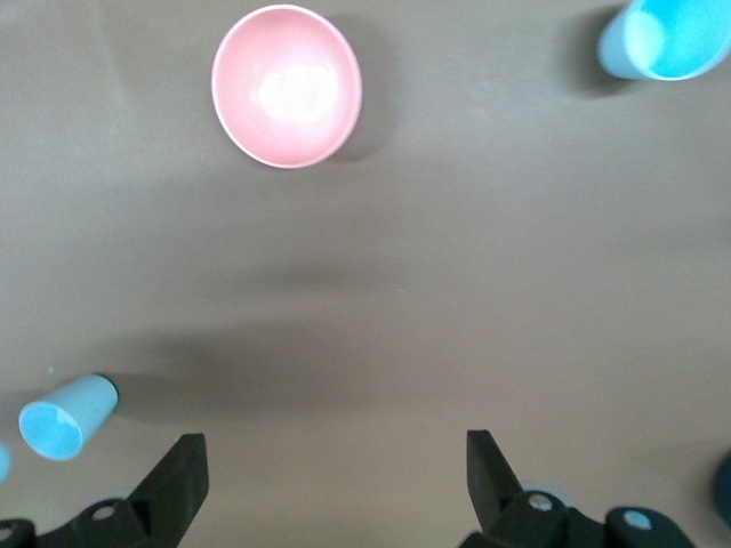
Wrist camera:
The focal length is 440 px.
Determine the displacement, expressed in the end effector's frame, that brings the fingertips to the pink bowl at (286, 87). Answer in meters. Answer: left by 0.066, up by 0.210 and forward by 0.289
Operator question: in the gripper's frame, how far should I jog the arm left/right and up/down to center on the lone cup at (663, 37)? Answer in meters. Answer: right by 0.273 and up by 0.243
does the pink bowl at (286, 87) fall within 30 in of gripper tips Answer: yep
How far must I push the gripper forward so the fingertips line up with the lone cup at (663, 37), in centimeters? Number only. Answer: 24.9
